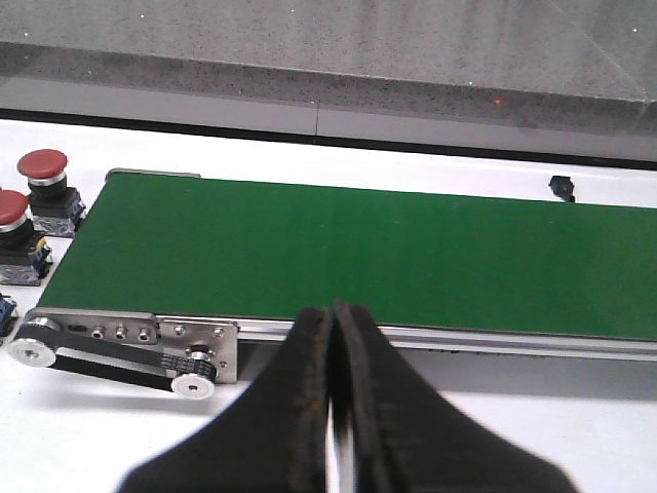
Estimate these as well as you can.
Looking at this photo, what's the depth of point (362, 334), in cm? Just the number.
10.3

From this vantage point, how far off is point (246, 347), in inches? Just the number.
15.2

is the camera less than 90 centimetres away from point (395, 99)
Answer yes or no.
Yes

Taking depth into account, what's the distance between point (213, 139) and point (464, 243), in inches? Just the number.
13.7

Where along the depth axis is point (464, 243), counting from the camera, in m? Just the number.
0.399

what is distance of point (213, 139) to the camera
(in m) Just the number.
0.611

